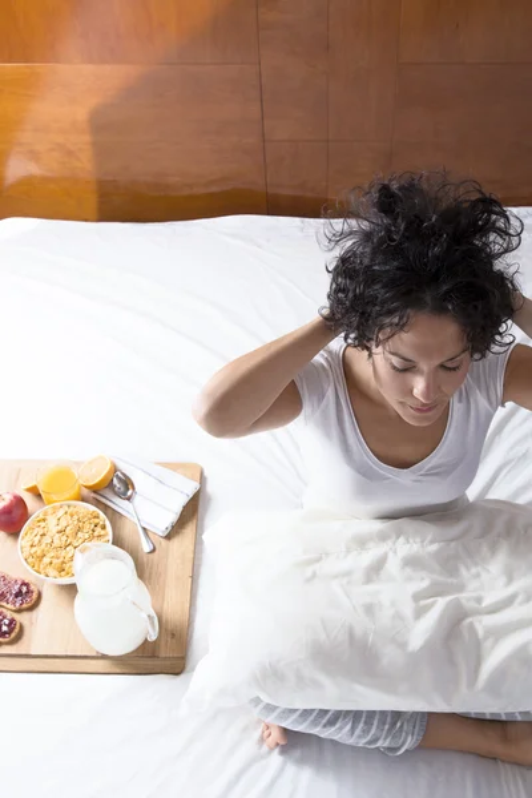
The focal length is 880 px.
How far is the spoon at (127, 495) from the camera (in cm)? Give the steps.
Edges: (117, 469), (145, 553)
Real size parallel to the image plane ≈ 14.3 cm
Size in pixels = sqrt((145 - 117)^2 + (553 - 469)^2) = 89 px
Distance = focal length * real size / size in pixels = 880 * 14.3 / 89 = 141.4 cm
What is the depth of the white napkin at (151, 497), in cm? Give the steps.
Edges: (112, 459), (190, 500)
Real size parallel to the image plane ≈ 14.3 cm
Size in pixels = sqrt((190 - 112)^2 + (500 - 459)^2) = 88 px
Distance = focal length * real size / size in pixels = 880 * 14.3 / 88 = 143.0 cm
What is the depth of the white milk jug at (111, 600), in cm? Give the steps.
Edges: (111, 543), (111, 656)
Real size parallel to the image plane ≈ 15.6 cm
Size in pixels = 656 - 543 = 113 px
Distance = focal length * real size / size in pixels = 880 * 15.6 / 113 = 121.5 cm
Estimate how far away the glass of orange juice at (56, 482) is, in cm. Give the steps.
Edges: (36, 484), (80, 484)
Real size parallel to the image plane ≈ 6.7 cm
Size in pixels = 80 - 36 = 44 px
Distance = focal length * real size / size in pixels = 880 * 6.7 / 44 = 134.0 cm
